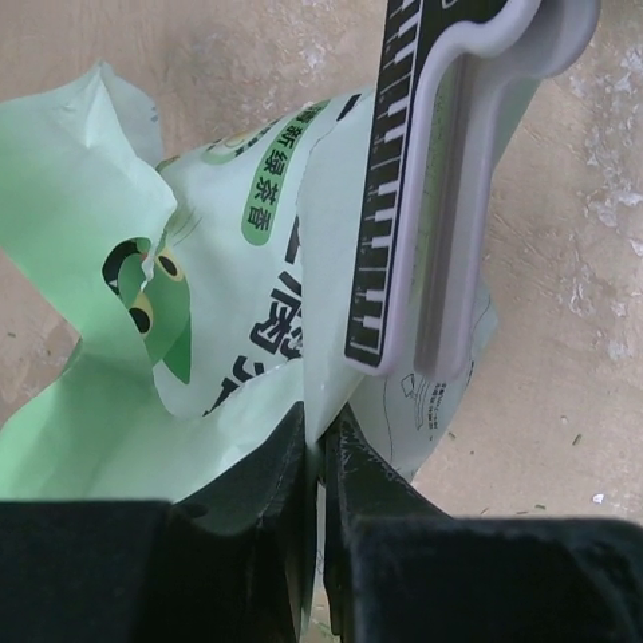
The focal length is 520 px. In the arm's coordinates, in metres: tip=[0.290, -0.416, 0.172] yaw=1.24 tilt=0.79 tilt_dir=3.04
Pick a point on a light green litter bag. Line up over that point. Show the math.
Light green litter bag: at (193, 267)
Going straight down, the gripper lands at: (389, 353)
Gap right in the image ≈ -0.058 m
Gap up in the image ≈ 0.043 m
Image right, in the arm's axes = (cos(yaw), sin(yaw)) = (cos(1.24), sin(1.24)) = (0.325, 0.946)
Image up, in the arm's axes = (-sin(yaw), cos(yaw)) = (-0.946, 0.325)
Move = gap right · image right + gap up · image up = -0.058 · (0.325, 0.946) + 0.043 · (-0.946, 0.325) = (-0.060, -0.041) m
New position = tip + move = (0.290, -0.416) + (-0.060, -0.041) = (0.230, -0.457) m
Distance to move = √((-0.060)² + (-0.041)²) = 0.073 m
Lined up already (within 0.02 m)? 0.073 ≥ 0.02, so no
